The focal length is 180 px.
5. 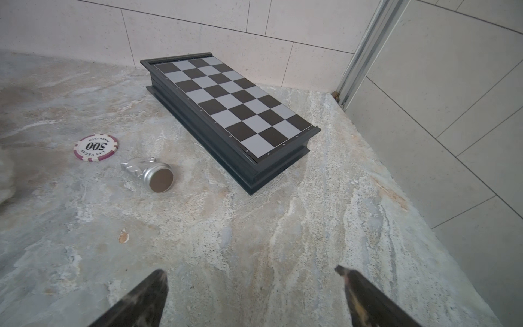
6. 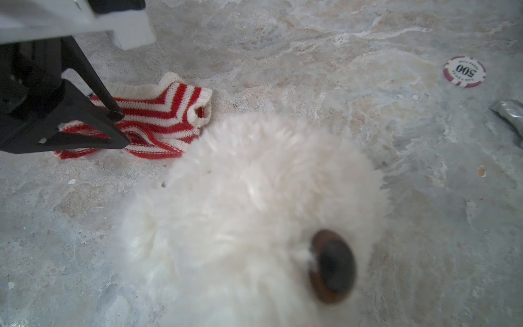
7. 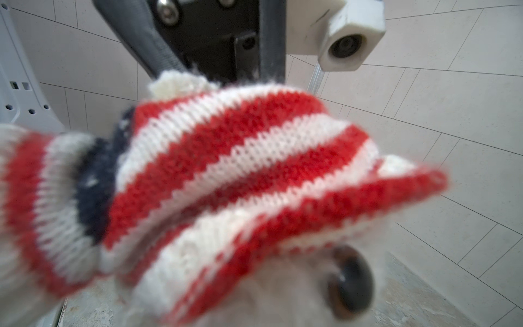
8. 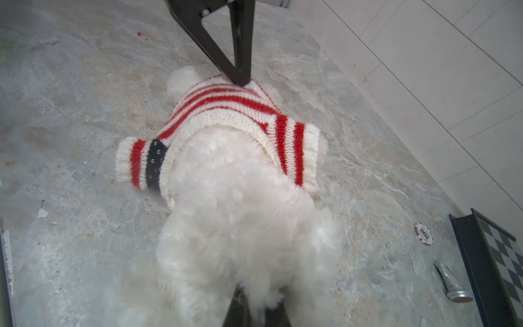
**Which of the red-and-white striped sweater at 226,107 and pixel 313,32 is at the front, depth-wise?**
The red-and-white striped sweater at 226,107.

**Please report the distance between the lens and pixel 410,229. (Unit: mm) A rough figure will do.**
340 millimeters.

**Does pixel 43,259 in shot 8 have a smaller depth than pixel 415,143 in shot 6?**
Yep.

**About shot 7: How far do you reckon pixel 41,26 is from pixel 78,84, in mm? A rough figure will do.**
114 millimeters.

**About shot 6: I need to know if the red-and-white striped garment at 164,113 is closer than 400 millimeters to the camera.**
Yep.

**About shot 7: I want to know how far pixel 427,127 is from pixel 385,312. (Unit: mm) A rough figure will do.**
450 millimeters.

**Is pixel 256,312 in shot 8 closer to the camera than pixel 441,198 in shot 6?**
Yep.

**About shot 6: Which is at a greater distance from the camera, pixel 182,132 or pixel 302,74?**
Pixel 302,74.

